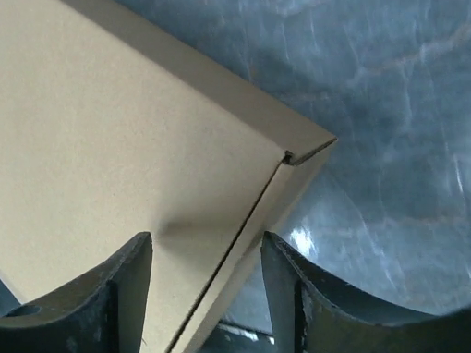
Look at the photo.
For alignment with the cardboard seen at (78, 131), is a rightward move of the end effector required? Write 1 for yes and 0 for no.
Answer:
0
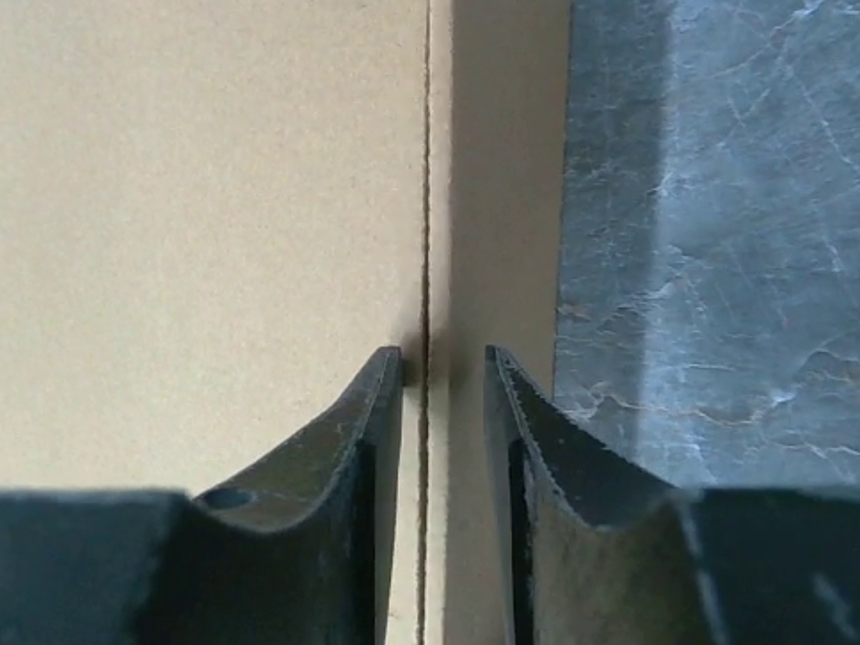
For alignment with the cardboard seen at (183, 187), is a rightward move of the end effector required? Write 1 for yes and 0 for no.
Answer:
0
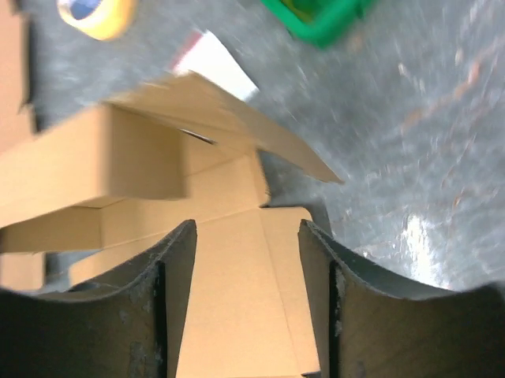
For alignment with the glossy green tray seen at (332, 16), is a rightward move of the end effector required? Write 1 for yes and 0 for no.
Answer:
1
